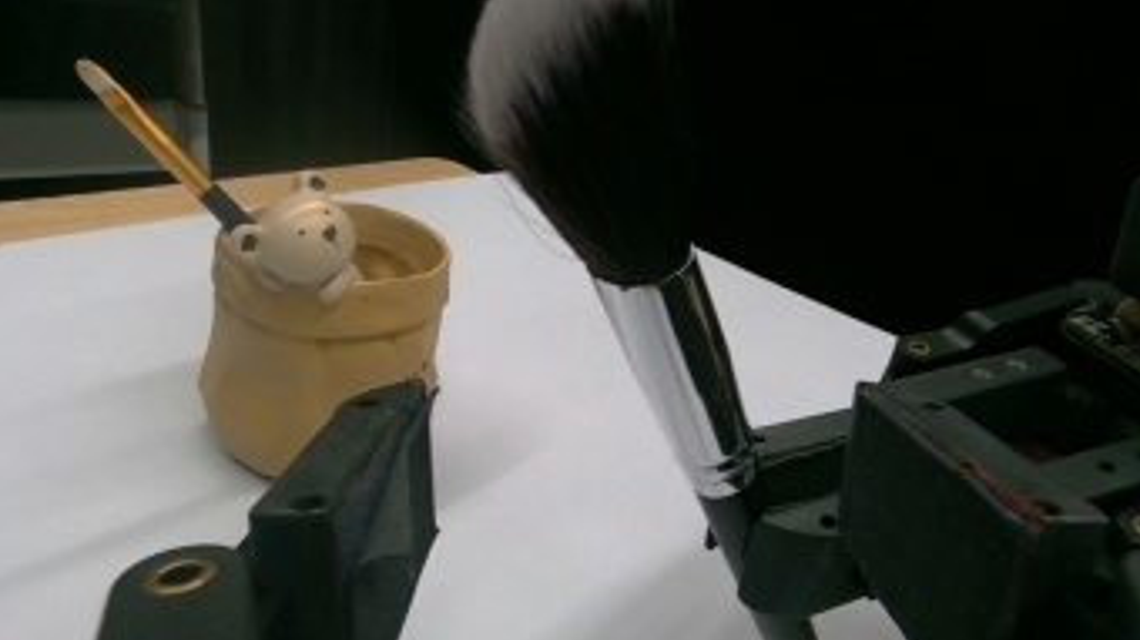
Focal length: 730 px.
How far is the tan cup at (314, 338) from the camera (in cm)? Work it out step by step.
Physical size ≈ 7.4 cm
Edge pixels: (212, 326), (435, 354)
Size in pixels = √((435 - 212)² + (354 - 326)²) = 225 px
Depth = focal length × physical size / size in pixels = 730 × 7.4 / 225 = 24.0 cm
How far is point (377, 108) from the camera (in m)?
1.936
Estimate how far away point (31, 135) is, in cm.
136.9
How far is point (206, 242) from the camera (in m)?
0.396
